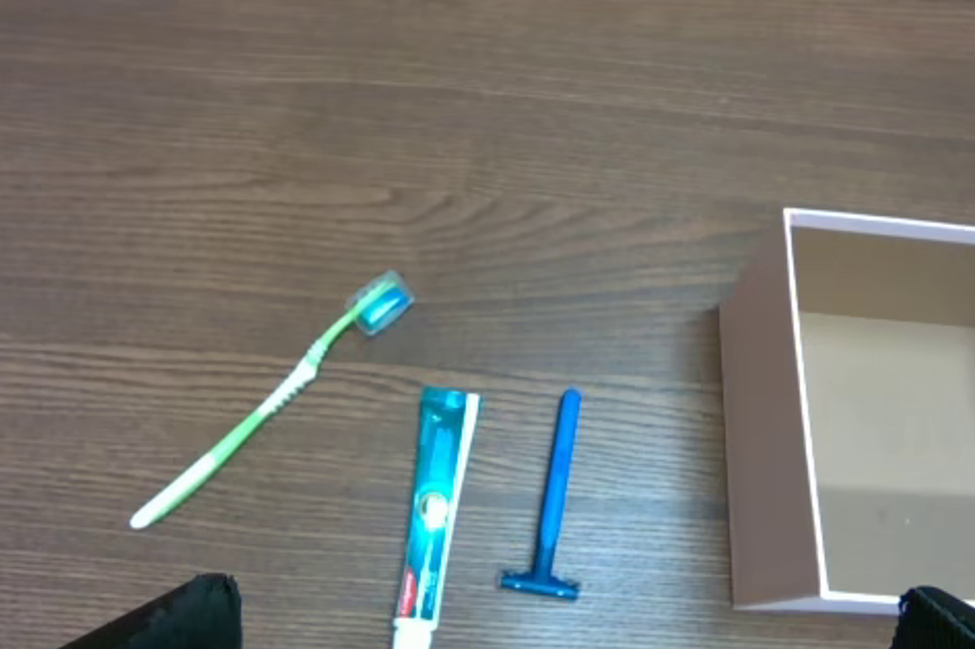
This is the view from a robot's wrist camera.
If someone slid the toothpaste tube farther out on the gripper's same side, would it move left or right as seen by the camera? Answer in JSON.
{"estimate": "left"}
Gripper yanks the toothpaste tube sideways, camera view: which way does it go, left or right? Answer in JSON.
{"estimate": "right"}
